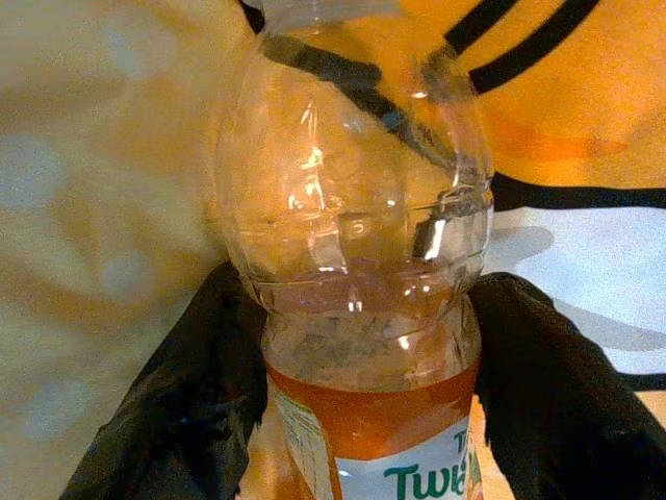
further back: the spot at pixel x=608, y=198 or the spot at pixel x=100, y=41	The spot at pixel x=608, y=198.
the spot at pixel x=40, y=216 camera depth	7.7cm.
viewer distance to the spot at pixel x=466, y=375	7.4cm.
viewer distance to the spot at pixel x=656, y=117	8.9cm.
the spot at pixel x=479, y=17 camera distance	8.4cm.
